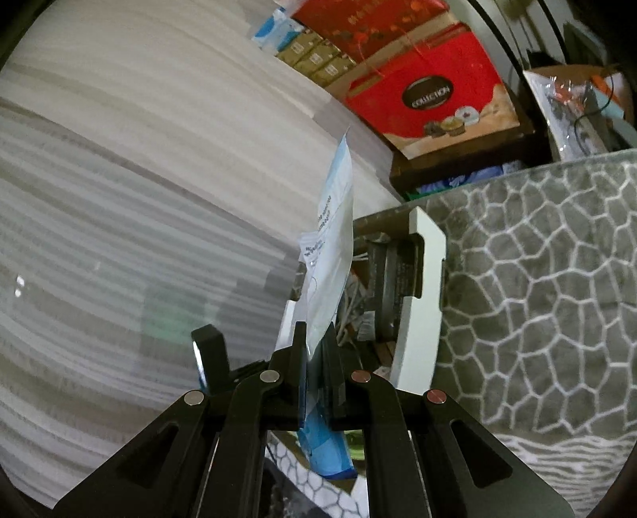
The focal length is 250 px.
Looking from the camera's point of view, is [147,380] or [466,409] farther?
[147,380]

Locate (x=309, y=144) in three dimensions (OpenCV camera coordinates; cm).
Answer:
(-0.7, -24.4, 45.4)

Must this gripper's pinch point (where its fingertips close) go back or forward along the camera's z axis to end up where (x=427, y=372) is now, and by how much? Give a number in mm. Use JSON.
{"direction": "forward", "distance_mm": 49}

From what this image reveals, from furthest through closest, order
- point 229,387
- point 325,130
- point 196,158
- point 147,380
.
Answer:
point 325,130 → point 147,380 → point 196,158 → point 229,387

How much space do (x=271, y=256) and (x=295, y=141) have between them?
0.245m

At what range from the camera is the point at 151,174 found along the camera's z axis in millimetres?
336

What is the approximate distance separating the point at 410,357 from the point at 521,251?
0.138m

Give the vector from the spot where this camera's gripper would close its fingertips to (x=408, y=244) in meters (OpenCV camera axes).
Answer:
(0.087, -0.054, 0.082)

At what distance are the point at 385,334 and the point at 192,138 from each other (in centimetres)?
42.1

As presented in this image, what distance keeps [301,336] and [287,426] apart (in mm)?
47

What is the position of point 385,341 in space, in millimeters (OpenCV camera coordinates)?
(65, 69, 204)

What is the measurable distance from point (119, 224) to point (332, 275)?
18.75 inches

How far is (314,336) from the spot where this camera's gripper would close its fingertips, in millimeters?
21

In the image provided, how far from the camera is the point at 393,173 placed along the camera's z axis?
61.9cm

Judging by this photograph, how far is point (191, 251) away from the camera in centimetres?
46.3

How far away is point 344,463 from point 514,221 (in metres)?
0.233

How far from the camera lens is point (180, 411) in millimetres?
58

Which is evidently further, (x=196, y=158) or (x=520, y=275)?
(x=196, y=158)

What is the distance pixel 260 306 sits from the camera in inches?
22.65

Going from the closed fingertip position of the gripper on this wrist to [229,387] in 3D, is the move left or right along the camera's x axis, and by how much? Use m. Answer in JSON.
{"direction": "left", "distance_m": 0.087}

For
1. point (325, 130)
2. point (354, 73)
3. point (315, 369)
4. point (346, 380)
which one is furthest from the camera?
point (325, 130)

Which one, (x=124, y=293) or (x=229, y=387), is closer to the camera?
(x=229, y=387)

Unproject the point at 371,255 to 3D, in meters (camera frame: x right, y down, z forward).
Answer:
(0.058, -0.009, 0.238)

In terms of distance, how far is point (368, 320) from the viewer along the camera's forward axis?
0.693 feet

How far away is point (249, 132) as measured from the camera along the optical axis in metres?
0.403

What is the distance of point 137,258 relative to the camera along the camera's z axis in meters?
0.412

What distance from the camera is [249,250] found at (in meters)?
0.498
